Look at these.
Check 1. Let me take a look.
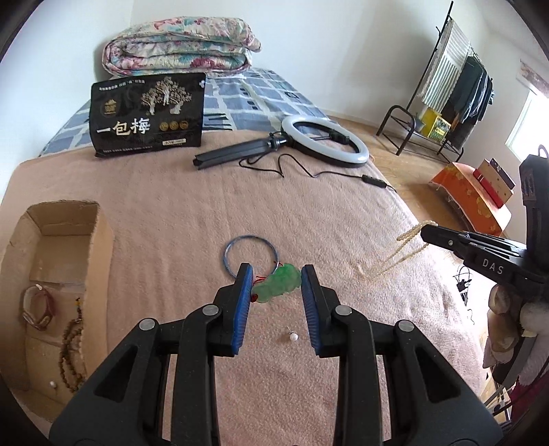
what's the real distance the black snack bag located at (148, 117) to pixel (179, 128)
approximately 7.0 cm
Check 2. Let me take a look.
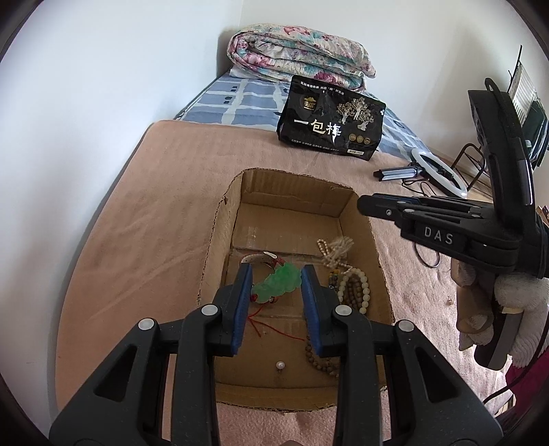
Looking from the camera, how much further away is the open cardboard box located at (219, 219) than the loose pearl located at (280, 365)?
approximately 4.9 cm
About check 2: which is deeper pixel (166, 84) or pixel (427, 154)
pixel (427, 154)
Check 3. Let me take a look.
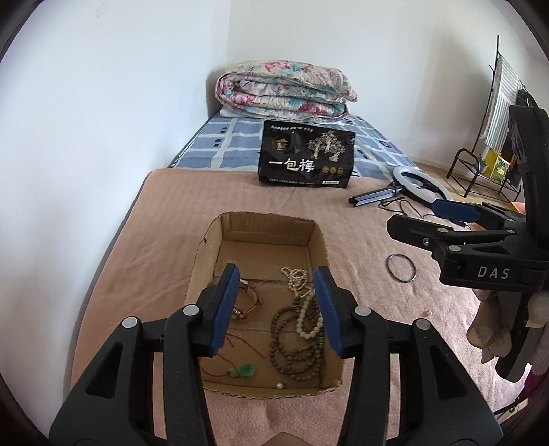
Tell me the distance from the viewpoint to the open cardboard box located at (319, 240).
approximately 32.1 cm
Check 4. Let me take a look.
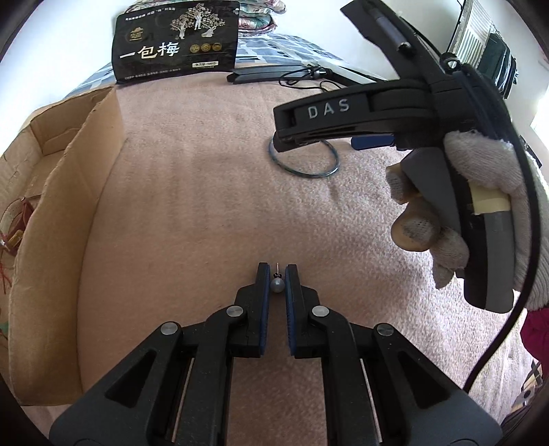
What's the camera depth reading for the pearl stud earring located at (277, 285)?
approximately 11.6 cm
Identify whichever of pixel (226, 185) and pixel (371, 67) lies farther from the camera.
pixel (371, 67)
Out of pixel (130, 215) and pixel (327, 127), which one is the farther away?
pixel (130, 215)
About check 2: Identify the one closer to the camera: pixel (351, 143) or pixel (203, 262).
pixel (203, 262)
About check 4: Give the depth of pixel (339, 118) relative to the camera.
approximately 9.0 cm
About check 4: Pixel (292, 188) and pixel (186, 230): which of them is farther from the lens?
pixel (292, 188)
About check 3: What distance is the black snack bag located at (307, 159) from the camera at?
approximately 49.1 cm
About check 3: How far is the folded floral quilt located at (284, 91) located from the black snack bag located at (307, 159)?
approximately 67.1 cm
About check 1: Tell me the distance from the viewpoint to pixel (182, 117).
approximately 34.0 cm
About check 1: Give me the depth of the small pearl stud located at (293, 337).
approximately 20.4 cm
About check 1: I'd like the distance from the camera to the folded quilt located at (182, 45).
approximately 63.2 cm
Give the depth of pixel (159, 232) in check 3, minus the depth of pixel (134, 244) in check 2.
13.4 cm
